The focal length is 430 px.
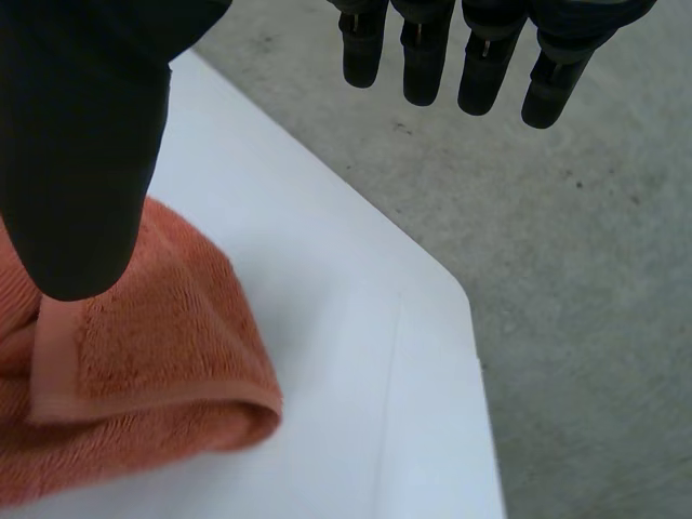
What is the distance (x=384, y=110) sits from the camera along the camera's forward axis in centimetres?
56.4

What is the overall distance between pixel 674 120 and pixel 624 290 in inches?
9.34

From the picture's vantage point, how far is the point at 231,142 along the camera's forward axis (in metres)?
0.46

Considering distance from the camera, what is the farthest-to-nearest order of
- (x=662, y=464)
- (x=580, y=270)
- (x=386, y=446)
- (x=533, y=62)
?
(x=662, y=464) → (x=580, y=270) → (x=533, y=62) → (x=386, y=446)

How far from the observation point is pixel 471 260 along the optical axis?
63.7cm

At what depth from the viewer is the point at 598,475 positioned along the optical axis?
0.78 meters

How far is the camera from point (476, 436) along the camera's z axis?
1.233ft

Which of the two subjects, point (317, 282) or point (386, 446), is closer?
point (386, 446)

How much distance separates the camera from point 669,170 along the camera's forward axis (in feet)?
1.74

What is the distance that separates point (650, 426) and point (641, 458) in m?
0.08

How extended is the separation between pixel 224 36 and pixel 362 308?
0.41 m

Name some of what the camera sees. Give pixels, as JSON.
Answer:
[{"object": "towel", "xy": [142, 346]}]

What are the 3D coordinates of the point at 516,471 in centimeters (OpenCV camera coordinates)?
(33.6, 41.8, 81.7)

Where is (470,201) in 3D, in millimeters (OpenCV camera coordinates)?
(180, -76, 597)

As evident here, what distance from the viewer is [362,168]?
1.983ft

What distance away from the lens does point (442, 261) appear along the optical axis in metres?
0.65

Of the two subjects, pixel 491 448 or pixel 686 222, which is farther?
pixel 686 222

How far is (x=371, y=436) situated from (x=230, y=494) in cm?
11.5
